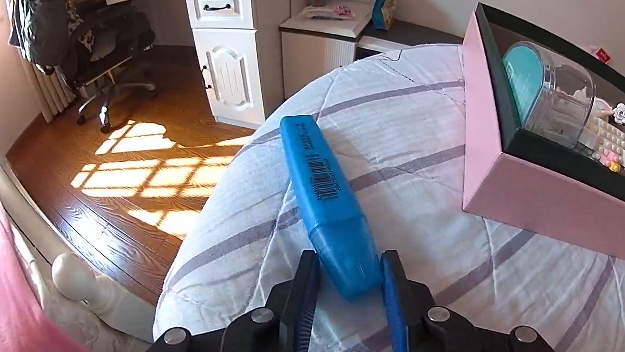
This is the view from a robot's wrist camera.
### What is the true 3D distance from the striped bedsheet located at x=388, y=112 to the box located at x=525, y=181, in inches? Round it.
4 inches.

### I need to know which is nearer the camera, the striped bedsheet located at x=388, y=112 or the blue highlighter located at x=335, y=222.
The blue highlighter.

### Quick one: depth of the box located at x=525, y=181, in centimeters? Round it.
12 centimeters.

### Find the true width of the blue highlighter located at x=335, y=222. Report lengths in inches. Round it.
1 inch.

